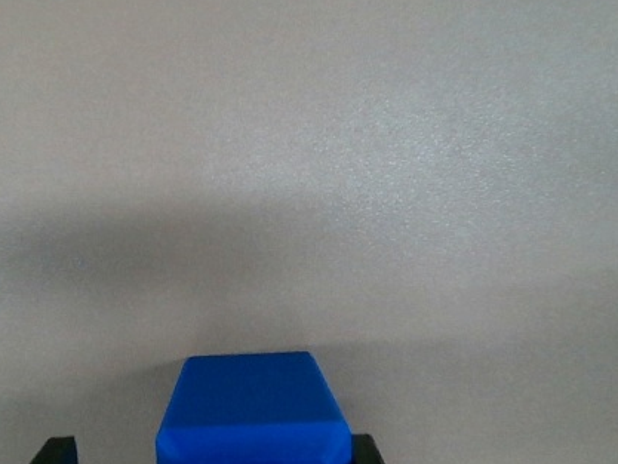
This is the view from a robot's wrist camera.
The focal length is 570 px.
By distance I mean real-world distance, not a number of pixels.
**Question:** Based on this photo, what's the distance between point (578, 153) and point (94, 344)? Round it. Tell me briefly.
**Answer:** 7 inches or so.

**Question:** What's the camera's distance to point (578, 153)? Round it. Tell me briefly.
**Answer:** 8 inches.

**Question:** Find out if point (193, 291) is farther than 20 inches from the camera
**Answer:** No

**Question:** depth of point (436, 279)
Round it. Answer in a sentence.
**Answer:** It's 8 inches away.

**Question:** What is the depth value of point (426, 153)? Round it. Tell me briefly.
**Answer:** About 8 inches from the camera.

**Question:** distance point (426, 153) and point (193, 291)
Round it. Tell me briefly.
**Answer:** Close to 4 inches.

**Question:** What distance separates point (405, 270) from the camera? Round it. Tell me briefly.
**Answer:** Approximately 8 inches.

